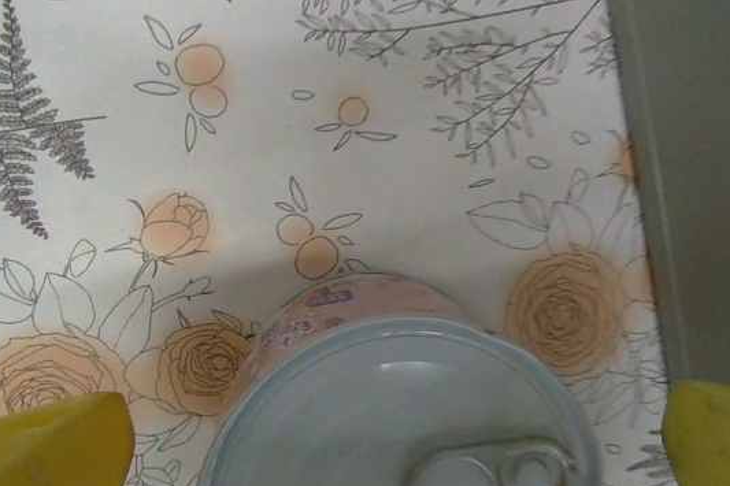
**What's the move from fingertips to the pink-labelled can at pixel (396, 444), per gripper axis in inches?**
Left by 0.0in, then down by 0.2in, then back by 0.1in

